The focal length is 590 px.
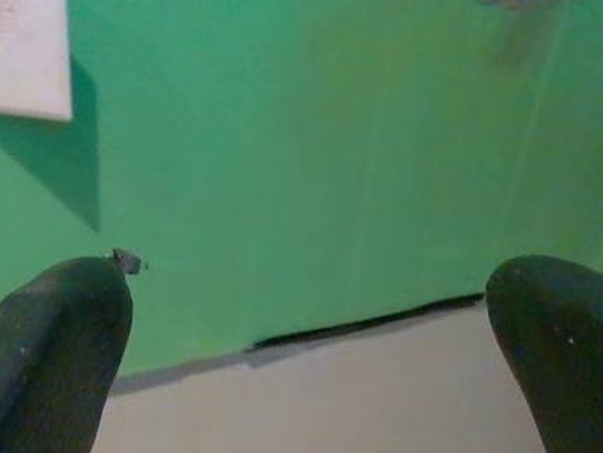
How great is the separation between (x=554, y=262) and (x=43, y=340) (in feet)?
0.25

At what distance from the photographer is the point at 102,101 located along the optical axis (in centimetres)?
26.1

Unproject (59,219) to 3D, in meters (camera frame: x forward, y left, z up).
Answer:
(0.281, 0.119, 0.003)

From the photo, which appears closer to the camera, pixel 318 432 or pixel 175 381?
pixel 175 381

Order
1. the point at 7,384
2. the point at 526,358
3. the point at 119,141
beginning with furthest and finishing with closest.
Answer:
the point at 119,141 → the point at 526,358 → the point at 7,384

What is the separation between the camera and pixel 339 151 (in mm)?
327

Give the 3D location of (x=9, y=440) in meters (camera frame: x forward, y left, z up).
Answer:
(0.059, 0.030, -0.022)

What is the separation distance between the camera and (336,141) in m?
0.32

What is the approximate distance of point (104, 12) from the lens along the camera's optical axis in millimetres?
242

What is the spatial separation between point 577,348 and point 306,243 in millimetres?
275

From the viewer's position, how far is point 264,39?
27.8 cm

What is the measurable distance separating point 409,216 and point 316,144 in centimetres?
9.0

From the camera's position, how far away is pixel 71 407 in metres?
0.07

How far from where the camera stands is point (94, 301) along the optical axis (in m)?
0.08

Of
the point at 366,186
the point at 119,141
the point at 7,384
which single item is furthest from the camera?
the point at 366,186

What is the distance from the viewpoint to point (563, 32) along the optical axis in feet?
1.14

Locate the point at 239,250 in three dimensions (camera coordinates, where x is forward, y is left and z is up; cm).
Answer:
(33.5, 3.6, -1.4)

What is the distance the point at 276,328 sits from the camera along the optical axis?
1.251 ft

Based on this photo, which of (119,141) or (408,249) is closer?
(119,141)

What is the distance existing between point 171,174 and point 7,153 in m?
0.08

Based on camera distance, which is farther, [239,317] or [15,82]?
[239,317]

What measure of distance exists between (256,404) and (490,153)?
23.3 cm

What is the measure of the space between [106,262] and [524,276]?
0.07m
